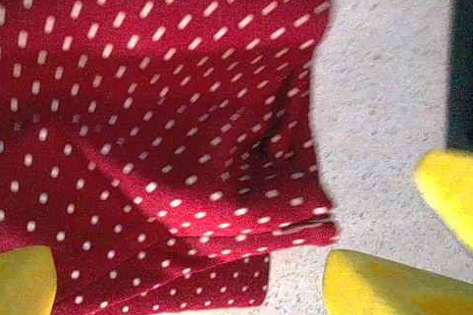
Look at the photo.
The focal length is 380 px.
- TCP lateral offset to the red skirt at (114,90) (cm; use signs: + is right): -3.5
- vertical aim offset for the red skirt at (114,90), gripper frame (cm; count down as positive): -0.7
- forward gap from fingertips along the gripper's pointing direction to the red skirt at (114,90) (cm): 10.1
